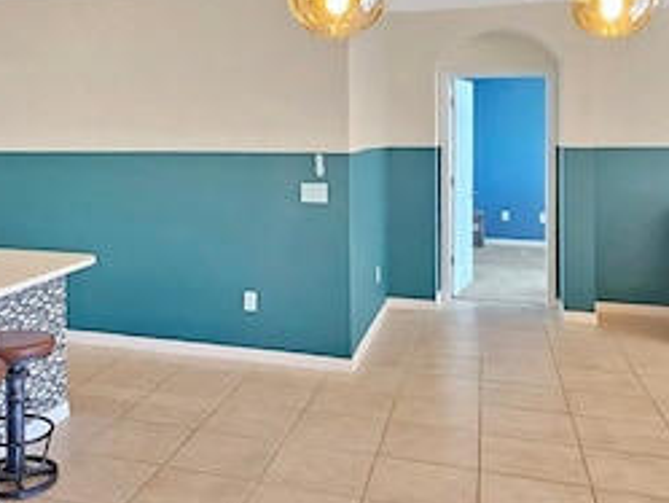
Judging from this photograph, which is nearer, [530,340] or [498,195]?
[530,340]

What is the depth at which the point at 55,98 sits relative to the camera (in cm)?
535

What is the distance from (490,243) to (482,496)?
7.73m

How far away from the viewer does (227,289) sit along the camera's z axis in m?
5.26

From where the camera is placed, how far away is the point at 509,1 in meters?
6.21

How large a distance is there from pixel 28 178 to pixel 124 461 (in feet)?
8.97

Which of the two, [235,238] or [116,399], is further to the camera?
[235,238]

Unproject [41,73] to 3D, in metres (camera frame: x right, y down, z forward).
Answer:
(-2.09, -1.26, 5.34)

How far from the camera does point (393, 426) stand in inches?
167

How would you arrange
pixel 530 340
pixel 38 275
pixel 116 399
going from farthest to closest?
pixel 530 340 → pixel 116 399 → pixel 38 275

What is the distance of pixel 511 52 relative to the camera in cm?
685

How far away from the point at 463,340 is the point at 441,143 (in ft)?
5.84

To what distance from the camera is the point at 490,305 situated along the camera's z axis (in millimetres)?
7265

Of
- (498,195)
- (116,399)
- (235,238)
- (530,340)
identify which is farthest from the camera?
(498,195)

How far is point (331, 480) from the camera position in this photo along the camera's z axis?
354cm

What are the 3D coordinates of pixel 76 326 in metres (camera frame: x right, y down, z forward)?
(-1.86, 0.54, 5.51)

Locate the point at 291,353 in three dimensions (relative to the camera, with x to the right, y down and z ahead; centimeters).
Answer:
(-30, 66, 521)

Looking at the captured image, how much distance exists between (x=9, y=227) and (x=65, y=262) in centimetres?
211

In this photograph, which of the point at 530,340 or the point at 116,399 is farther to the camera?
the point at 530,340

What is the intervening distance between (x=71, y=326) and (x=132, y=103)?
1667 millimetres

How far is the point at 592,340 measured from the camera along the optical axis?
20.3 feet

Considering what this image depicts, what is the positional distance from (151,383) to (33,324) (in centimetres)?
105

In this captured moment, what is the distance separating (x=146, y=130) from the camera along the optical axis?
207 inches
